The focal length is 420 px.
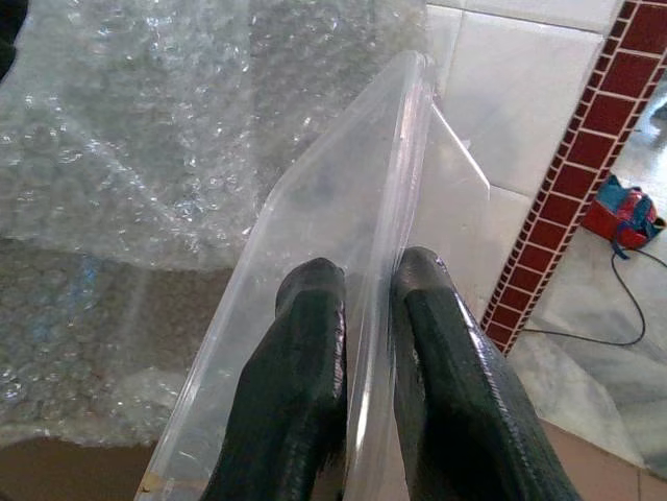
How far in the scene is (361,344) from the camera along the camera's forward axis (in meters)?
0.082

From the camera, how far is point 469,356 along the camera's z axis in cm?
6.2

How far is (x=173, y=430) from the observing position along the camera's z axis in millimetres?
124

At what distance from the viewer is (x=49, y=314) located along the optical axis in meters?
0.178

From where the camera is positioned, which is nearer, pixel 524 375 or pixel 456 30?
pixel 456 30

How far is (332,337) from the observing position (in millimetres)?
66

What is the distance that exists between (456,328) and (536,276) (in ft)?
2.287

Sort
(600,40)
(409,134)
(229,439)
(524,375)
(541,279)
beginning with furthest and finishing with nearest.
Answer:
(524,375) → (541,279) → (600,40) → (409,134) → (229,439)

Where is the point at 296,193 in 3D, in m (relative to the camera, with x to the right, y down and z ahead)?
(-0.014, -0.020, 0.164)

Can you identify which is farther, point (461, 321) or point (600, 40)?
point (600, 40)

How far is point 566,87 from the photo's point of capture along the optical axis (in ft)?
1.714

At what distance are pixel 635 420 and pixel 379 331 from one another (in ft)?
3.455

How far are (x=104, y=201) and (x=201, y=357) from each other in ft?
0.199

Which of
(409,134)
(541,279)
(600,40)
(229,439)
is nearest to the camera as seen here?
(229,439)

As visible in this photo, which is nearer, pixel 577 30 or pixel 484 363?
pixel 484 363

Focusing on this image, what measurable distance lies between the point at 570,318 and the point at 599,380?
0.529 ft

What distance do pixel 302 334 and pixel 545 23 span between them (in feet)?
1.871

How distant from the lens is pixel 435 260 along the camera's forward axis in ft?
0.303

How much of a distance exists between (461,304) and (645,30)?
0.553m

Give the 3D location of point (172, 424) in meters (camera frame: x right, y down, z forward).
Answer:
(-0.048, 0.053, 0.125)

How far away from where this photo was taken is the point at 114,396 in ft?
0.646

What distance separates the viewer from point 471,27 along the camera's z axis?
1.752 feet

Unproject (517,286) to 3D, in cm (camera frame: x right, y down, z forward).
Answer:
(31.2, 7.2, 71.6)
